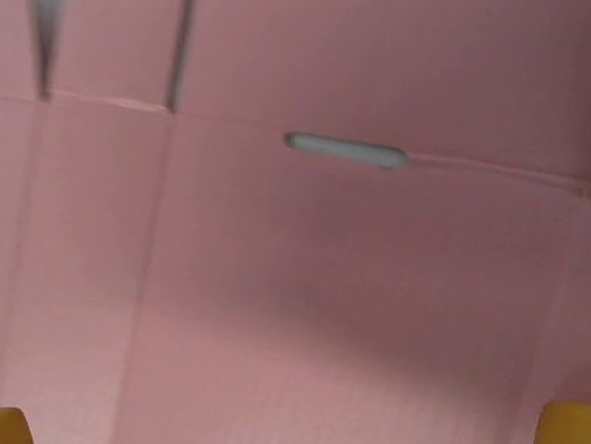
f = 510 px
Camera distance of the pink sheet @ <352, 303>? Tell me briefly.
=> I'd estimate 11.3 cm.
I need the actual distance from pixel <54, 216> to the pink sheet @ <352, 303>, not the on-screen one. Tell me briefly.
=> About 9.8 cm apart.
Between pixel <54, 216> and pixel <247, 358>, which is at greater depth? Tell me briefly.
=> pixel <54, 216>
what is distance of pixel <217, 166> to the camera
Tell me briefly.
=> I'd say 13.0 cm.
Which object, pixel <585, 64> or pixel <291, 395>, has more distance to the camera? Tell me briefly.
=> Pixel <291, 395> is the more distant one.
